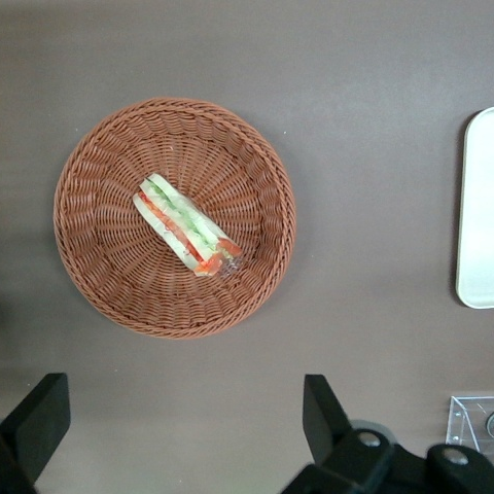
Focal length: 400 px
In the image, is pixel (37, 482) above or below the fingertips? below
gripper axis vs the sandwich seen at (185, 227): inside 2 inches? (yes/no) yes
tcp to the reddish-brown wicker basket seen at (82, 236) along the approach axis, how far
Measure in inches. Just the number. 14
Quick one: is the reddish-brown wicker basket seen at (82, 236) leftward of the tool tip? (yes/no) yes
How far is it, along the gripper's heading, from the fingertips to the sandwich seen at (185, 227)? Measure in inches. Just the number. 11
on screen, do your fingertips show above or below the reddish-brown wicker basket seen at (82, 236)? below
